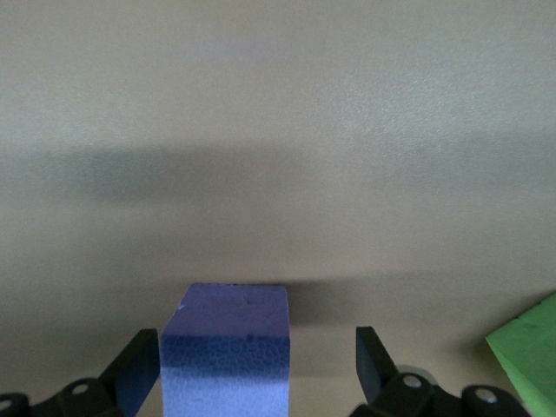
[INFO] the point at <342, 69> depth from viewpoint: 18.0 cm
[INFO] the point at <498, 94> depth from viewpoint: 18.2 cm
[INFO] the point at <493, 18> depth from viewpoint: 17.5 cm
[INFO] the point at <480, 13> depth from viewpoint: 17.4 cm
[INFO] the point at <319, 50> depth from viewpoint: 17.9 cm
[INFO] the point at <70, 210> depth from viewpoint: 19.6 cm
[INFO] the point at <285, 56> depth: 17.9 cm
